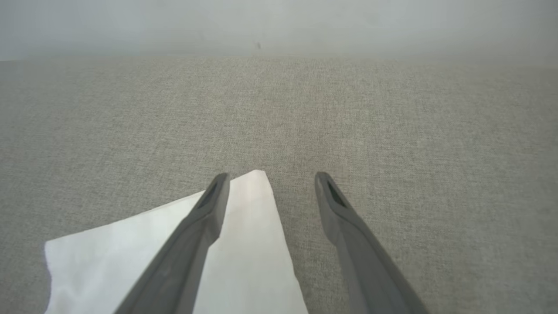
<question>Can you tell how much farther the camera is from pixel (151, 49) than from pixel (461, 37)? Tell me briefly.</question>
<answer>Roughly 5.4 centimetres farther from the camera.</answer>
<question>Can you tell how much farther the camera is from pixel (57, 41) than from pixel (491, 42)? Tell me briefly.</question>
<answer>Roughly 4.5 centimetres farther from the camera.</answer>
<question>Checking: how far is pixel (461, 37) from pixel (383, 30)? Tell me briefly.</question>
<answer>Estimated: 9.7 centimetres.</answer>
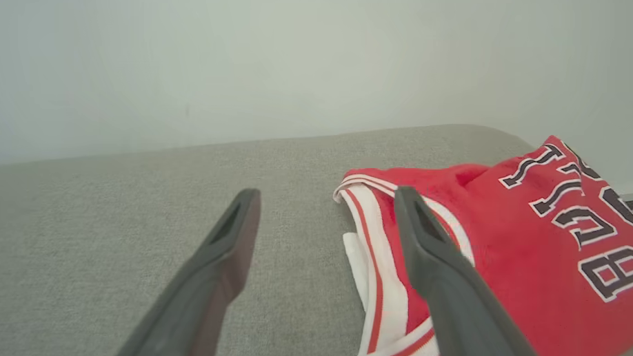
<question>Can you tell how much farther the camera is from pixel (598, 40) than from pixel (561, 185)? Tell me briefly.</question>
<answer>Roughly 28.8 centimetres farther from the camera.</answer>
<question>Can you tell how much farther the camera is from pixel (367, 7) than from pixel (14, 256)? Tell me briefly.</question>
<answer>Roughly 21.4 centimetres farther from the camera.</answer>
<question>Checking: how far is pixel (631, 257) from pixel (598, 40)? Tell me briefly.</question>
<answer>Estimated: 48.0 centimetres.</answer>
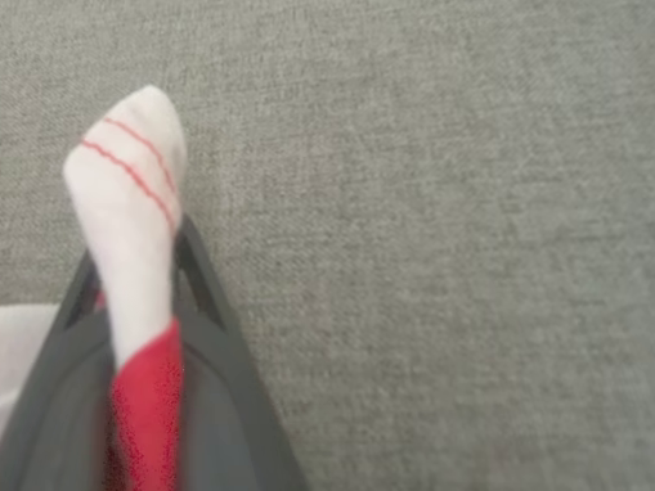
<question>Checking: how far is pixel (434, 427) from pixel (499, 229)? Tell me briefly.</question>
<answer>Estimated: 3.1 centimetres.</answer>
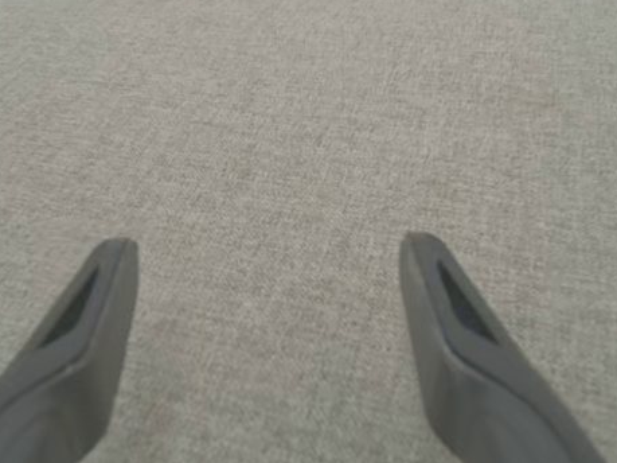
<question>Checking: how far is pixel (551, 423) from pixel (395, 76)? Tell me briefly.</question>
<answer>Estimated: 11.8 centimetres.</answer>
